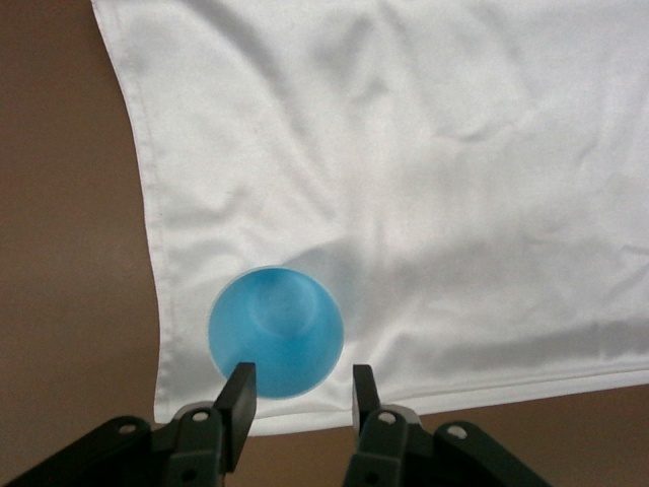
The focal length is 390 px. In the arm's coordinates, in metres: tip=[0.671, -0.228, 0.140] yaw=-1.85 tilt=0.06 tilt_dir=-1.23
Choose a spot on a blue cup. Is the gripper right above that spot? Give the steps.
Blue cup: at (276, 331)
Going straight down, the gripper lands at: (305, 345)
Offset right in the picture ≈ -0.017 m
Offset up in the picture ≈ 0.009 m
Picture right, in the arm's axes = (cos(yaw), sin(yaw)) = (cos(-1.85), sin(-1.85)) = (-0.276, -0.961)
Picture up, in the arm's axes = (-sin(yaw), cos(yaw)) = (0.961, -0.276)
Move = offset right × picture right + offset up × picture up = -0.017 × (-0.276, -0.961) + 0.009 × (0.961, -0.276) = (0.013, 0.014) m
Target = tip + move = (0.671, -0.228) + (0.013, 0.014) = (0.684, -0.214) m
Distance to move = √(0.013² + 0.014²) = 0.019 m
Lined up (within 0.02 m)? 0.019 < 0.02, so yes
